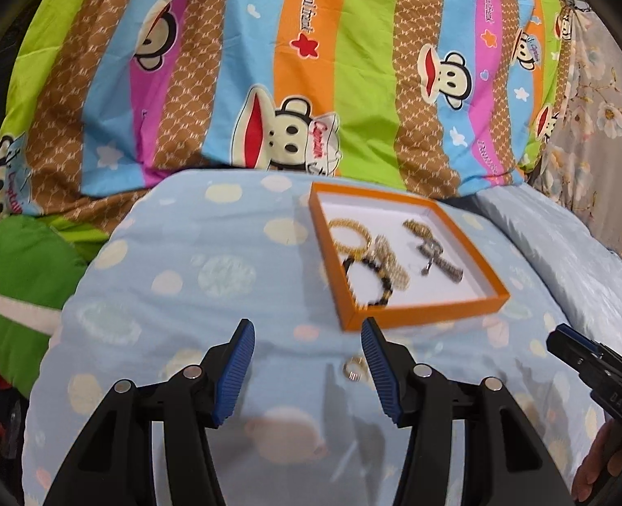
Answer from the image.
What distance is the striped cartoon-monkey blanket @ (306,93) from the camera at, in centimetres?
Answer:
Roughly 42.6 centimetres.
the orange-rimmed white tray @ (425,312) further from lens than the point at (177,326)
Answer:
Yes
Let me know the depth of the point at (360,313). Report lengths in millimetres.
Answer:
Around 177 millimetres.
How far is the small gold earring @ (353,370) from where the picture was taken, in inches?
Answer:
It's roughly 6.7 inches from the lens.
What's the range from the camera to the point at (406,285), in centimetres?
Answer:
Maybe 24.7 centimetres.
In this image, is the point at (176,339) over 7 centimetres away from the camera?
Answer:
Yes
